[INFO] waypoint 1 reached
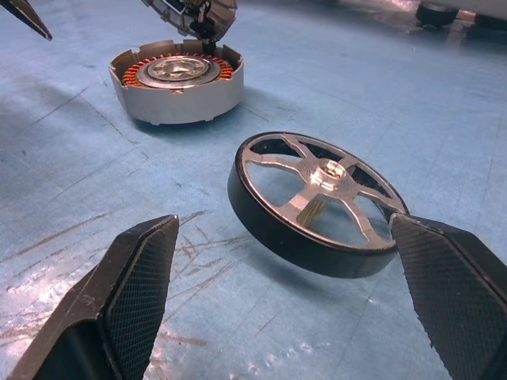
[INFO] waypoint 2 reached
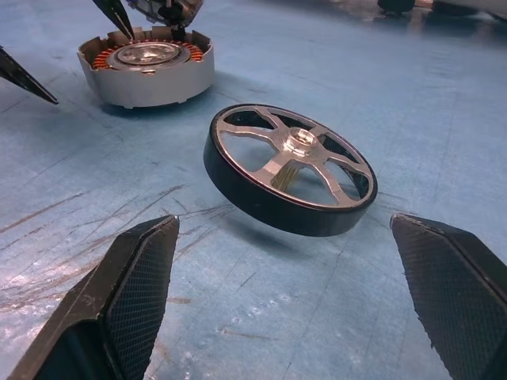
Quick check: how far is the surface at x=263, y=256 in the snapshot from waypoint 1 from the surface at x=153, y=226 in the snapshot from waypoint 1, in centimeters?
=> 7.3 cm
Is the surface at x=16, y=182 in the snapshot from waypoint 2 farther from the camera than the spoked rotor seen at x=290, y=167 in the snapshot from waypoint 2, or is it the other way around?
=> The surface at x=16, y=182 in the snapshot from waypoint 2
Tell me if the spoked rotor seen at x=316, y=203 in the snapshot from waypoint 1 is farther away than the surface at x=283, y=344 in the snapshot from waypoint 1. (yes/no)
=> Yes
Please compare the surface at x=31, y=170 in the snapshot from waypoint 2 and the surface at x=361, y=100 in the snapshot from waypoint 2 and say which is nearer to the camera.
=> The surface at x=31, y=170 in the snapshot from waypoint 2
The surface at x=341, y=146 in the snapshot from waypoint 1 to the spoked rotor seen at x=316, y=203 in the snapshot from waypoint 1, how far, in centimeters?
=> 9.6 cm
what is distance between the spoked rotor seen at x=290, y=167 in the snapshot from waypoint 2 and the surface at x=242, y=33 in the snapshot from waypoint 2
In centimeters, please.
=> 30.1 cm
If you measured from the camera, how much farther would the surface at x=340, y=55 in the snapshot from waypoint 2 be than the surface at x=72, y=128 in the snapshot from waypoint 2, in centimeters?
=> 12.4 cm
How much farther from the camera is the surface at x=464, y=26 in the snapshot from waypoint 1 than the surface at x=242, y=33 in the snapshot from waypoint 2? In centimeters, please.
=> 7.1 cm
